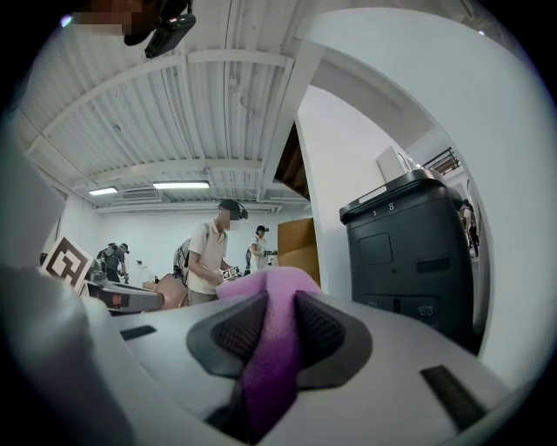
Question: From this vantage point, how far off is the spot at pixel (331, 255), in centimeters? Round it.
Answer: 82

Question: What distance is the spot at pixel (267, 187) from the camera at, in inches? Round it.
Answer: 111

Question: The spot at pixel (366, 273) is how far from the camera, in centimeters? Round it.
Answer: 51

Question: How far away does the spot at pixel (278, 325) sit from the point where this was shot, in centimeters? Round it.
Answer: 9

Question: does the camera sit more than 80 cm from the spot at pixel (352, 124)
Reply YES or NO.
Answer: YES

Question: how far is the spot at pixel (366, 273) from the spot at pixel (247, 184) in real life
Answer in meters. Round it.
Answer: 3.05

